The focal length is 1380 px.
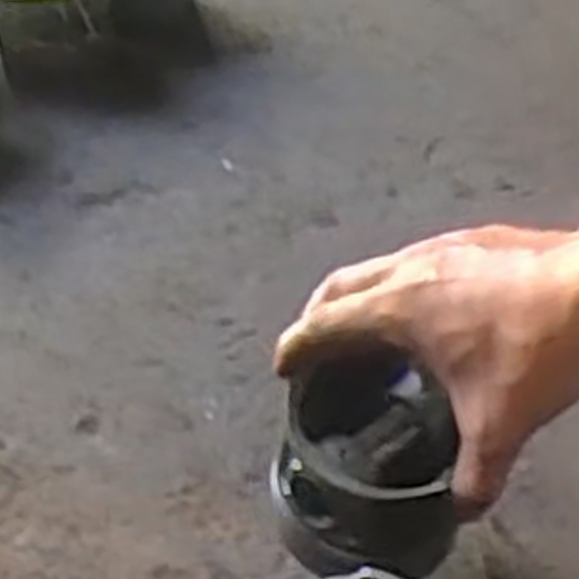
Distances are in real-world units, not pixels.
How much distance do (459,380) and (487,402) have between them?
0.015 meters

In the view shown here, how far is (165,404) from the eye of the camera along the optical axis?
804 mm

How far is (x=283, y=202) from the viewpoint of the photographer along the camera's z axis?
955 mm

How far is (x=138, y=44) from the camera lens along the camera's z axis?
1.078 metres

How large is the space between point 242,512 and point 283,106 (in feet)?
1.327

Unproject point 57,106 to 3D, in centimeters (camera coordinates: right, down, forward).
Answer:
(-17.1, -13.5, 102.0)

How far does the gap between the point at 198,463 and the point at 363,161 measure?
300 millimetres

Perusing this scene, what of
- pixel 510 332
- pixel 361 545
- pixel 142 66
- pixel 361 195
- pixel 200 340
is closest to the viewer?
pixel 510 332

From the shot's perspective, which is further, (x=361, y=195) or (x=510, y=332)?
(x=361, y=195)

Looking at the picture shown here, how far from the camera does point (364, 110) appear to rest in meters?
1.036

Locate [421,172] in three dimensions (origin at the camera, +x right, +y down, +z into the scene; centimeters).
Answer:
(9.0, -8.0, 96.9)

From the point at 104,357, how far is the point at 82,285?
69mm

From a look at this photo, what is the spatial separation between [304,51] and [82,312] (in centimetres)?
34.9

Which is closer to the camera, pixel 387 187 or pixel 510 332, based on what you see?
pixel 510 332

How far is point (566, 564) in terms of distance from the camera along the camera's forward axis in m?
0.717

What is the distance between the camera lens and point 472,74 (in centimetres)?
107.9

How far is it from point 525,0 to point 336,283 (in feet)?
2.006

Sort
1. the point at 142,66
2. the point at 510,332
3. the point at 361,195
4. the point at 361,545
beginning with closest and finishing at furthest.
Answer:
the point at 510,332
the point at 361,545
the point at 361,195
the point at 142,66

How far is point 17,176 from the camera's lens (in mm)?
970

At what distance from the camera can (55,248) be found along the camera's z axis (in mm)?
906

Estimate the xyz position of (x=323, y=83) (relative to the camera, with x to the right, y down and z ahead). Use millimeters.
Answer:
(25, -157, 1077)

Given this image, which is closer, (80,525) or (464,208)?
(80,525)

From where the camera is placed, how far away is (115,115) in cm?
103.8
